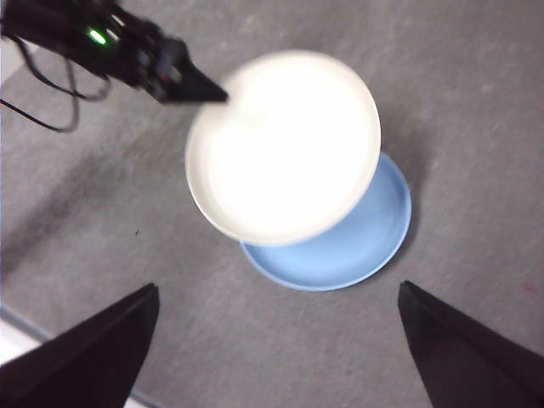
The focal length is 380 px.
The physical width of the white plate seen at 282,157 comes out to 20 centimeters.
The camera depth at the white plate seen at 282,157 is 39 centimeters.
